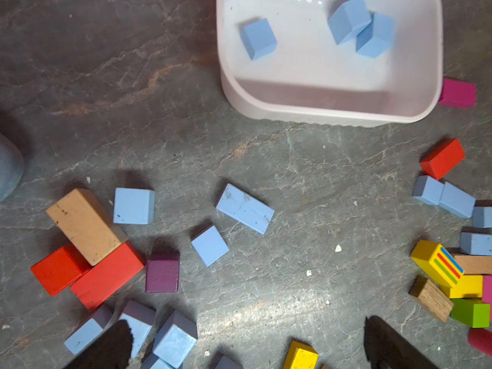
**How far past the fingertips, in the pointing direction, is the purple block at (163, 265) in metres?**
About 0.108 m

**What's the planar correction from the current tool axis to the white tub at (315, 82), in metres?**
0.082 m right, 0.073 m up

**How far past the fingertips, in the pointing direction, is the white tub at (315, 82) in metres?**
About 0.255 m

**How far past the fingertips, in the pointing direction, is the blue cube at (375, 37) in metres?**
About 0.263 m

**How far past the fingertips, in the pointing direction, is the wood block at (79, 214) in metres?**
About 0.114 m

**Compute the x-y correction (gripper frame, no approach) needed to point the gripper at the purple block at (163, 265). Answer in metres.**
0.079 m left, 0.066 m down

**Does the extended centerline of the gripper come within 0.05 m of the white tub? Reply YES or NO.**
NO

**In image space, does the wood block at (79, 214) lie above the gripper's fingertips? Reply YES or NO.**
YES

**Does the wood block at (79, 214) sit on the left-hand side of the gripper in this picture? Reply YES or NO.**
YES

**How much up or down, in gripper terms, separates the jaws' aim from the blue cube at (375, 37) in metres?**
0.118 m up

